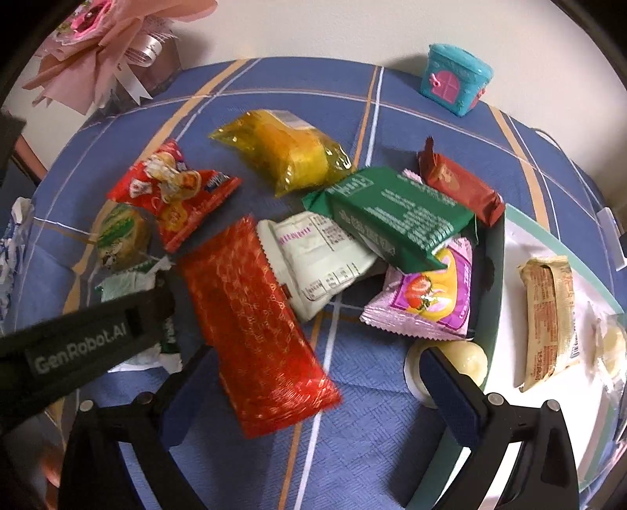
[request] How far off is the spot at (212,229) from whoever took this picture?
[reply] The depth is 6.2 in.
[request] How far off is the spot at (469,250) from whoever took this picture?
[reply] The depth is 4.8 in.
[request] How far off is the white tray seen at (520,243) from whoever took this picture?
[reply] The depth is 6.0 in.
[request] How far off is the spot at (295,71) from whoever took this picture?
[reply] The depth is 9.6 in.
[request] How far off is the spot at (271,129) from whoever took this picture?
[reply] The depth is 5.5 in.
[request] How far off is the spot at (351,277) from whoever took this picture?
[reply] The depth is 5.1 in.
